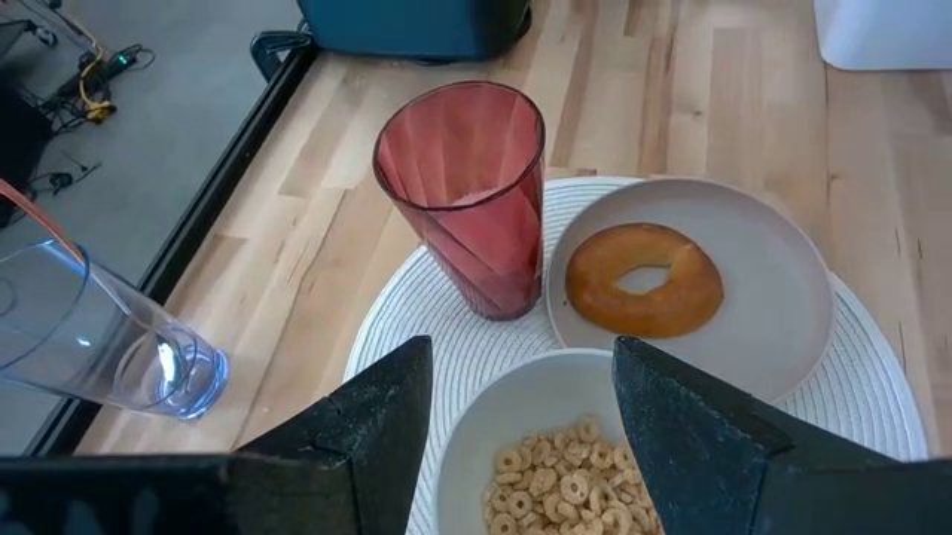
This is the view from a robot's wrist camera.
How far apart sideways are the gripper tips and the pink tumbler, and in what direction? A rough figure will do. Tell me briefly. -> About 22mm to the left, I think.
How far forward must the end effector still travel before its fingertips draw even with the pink tumbler? A rough figure will do. Tell me briefly. -> Around 204mm forward.
How far do you have to raise or lower the gripper, in its own frame, to point straight at the pink tumbler? A rough figure will do. Tell me briefly. -> Just 30mm up.
